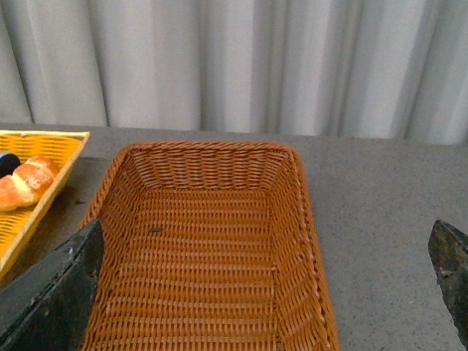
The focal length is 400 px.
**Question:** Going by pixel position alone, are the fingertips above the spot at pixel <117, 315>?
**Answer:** Yes.

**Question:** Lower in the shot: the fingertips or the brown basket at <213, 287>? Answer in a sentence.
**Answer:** The brown basket at <213, 287> is lower in the shot.

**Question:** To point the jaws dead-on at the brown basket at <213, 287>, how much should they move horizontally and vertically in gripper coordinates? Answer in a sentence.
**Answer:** It's 0.9 in to the left and 10.3 in down in the gripper's frame.

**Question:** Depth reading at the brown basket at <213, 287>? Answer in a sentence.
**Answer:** Measured from the camera, the brown basket at <213, 287> is 15.9 in away.

